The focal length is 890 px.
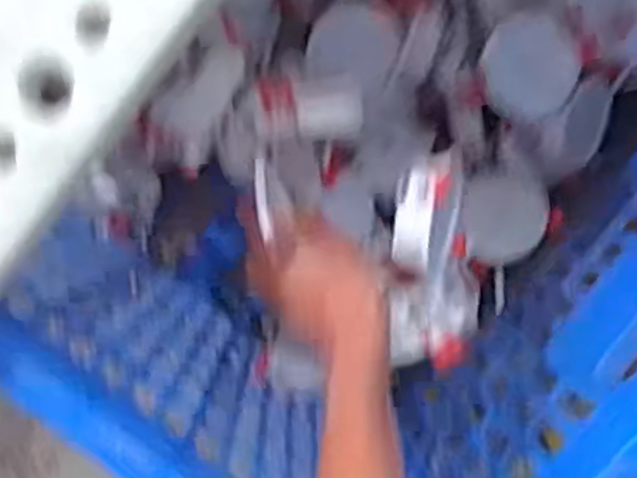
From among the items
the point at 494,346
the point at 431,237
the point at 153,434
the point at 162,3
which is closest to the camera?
the point at 162,3

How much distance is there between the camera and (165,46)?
1.265ft

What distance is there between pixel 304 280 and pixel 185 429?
107 mm

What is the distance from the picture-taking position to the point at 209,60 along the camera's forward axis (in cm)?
51.9

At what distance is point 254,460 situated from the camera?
52.9 centimetres

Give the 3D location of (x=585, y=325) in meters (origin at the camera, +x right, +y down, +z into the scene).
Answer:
(0.154, 0.051, 0.561)

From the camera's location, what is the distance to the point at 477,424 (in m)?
0.603

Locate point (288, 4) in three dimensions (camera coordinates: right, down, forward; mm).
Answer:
(-25, -188, 725)

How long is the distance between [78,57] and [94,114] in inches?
1.00

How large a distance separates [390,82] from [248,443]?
326 millimetres

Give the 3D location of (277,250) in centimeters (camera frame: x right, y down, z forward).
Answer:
(-2.4, 0.7, 51.5)

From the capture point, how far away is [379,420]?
45.2 cm

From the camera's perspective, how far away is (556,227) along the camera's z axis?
0.745 m

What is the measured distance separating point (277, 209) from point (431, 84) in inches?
9.65

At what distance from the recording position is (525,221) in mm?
758

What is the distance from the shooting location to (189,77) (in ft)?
1.707

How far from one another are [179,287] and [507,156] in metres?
0.304

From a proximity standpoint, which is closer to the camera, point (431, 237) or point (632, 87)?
point (431, 237)

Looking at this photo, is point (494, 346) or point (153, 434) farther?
point (494, 346)

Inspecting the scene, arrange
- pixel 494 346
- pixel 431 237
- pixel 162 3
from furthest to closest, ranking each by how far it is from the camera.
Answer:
pixel 494 346
pixel 431 237
pixel 162 3

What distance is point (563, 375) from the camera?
0.537 metres

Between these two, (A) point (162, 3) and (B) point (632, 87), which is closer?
(A) point (162, 3)

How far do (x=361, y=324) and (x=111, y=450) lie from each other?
15.2 centimetres
